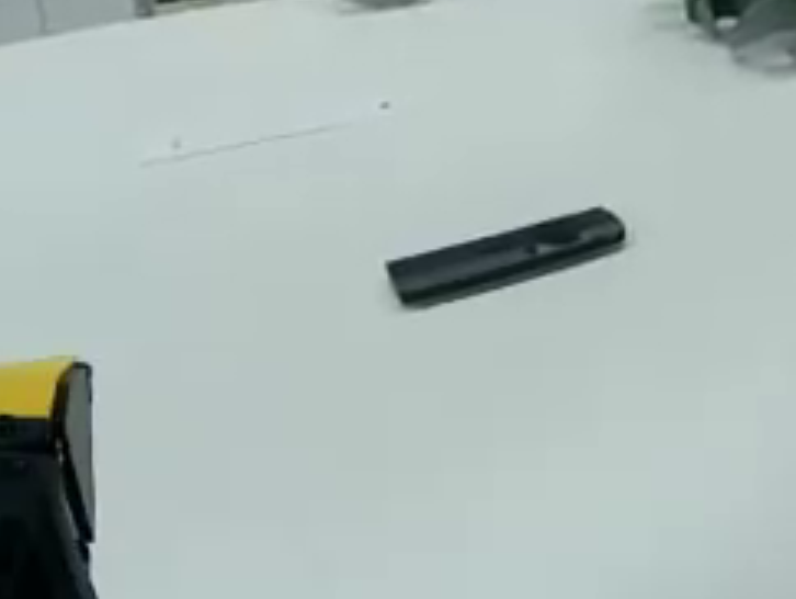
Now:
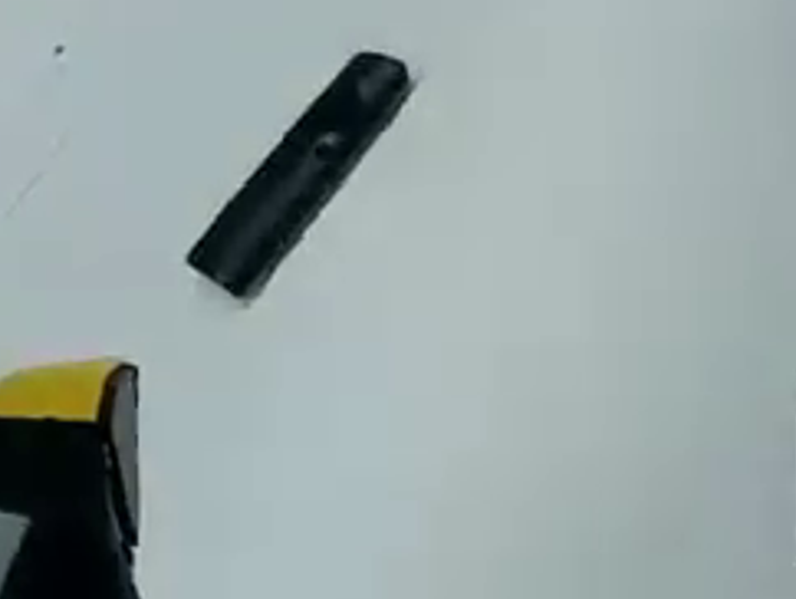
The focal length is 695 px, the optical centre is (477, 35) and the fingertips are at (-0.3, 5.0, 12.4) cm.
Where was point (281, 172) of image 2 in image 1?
[493, 249]
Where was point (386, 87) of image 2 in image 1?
[603, 239]
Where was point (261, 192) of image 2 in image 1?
[471, 253]
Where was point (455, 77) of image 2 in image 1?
[662, 252]
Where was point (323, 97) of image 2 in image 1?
[555, 221]
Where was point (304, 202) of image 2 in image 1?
[500, 273]
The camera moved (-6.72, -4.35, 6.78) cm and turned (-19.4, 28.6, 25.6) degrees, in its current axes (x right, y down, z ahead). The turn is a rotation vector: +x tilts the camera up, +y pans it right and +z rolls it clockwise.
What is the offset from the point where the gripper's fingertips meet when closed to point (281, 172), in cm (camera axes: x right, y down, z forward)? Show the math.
Match in image 1: (493, 249)
Lens distortion: small
Corrected for the turn = (493, 249) rotated by (19.4, -28.6, -25.6) degrees = (183, 71)
Disparity in y = 71 − 172 = -101 px
Pixels from centre = 71 − 35 = 36 px
Depth = (focal length × move down − pixels from centre × move ahead) ÷ disparity = (695 × (-4.35) − 36 × 6.78) ÷ (-101) = (-3023.25 − 244.08) ÷ (-101) = -3267.33 ÷ (-101) = 32.3 cm
Right of the camera ≈ -9.5 cm
Down from the camera ≈ 6.6 cm
From the fingertips = (right, down, depth) − fingertips = (-9.5, 6.6, 32.3) − (-0.3, 5.0, 12.4) = (-9.2, 1.6, 19.9) cm
Between the fingers? no
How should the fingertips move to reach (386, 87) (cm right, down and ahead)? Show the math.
Match in image 1: (603, 239)
Lens distortion: too large to triangulate
Depth by eye ≈ 35.4 cm
Right of the camera = (x − centre x) × depth ÷ focal length = (386 − 477) × 35.4 ÷ 695 = -4.6 cm
Down from the camera = (y − centre y) × depth ÷ focal length = (87 − 35) × 35.4 ÷ 695 = 2.6 cm
From the fingertips = (right, down, depth) − fingertips = (-4.6, 2.6, 35.4) − (-0.3, 5.0, 12.4) = (-4.3, -2.4, 23.0) cm
Between the fingers? no
